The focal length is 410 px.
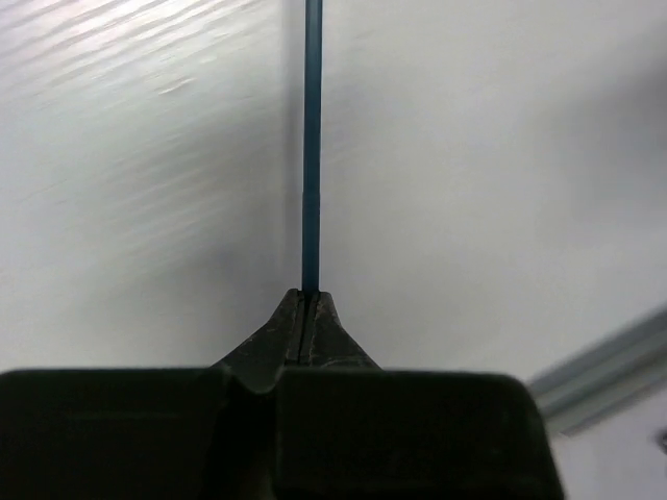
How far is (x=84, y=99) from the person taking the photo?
0.127 meters

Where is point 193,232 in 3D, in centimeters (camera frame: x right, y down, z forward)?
(-4.9, -0.8, 15.2)

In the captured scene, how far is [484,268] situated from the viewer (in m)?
0.196

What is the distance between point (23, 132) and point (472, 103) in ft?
0.521

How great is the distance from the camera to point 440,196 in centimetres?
17.5

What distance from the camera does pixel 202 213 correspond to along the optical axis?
5.91 inches

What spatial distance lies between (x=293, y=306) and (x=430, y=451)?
0.312 feet

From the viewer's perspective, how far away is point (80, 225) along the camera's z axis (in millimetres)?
140

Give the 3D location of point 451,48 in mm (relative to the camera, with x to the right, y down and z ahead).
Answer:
(47, -77, 152)

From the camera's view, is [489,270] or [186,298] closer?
[186,298]

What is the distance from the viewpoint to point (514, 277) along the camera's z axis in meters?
0.204

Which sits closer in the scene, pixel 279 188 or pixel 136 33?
pixel 136 33

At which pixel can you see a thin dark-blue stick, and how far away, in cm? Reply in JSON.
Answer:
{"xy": [311, 156], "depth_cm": 15.2}

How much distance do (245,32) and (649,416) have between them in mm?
343

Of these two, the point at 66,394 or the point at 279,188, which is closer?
the point at 66,394

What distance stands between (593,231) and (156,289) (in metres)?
0.209

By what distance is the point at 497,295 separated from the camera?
8.08 inches

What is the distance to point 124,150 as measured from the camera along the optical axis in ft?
0.444
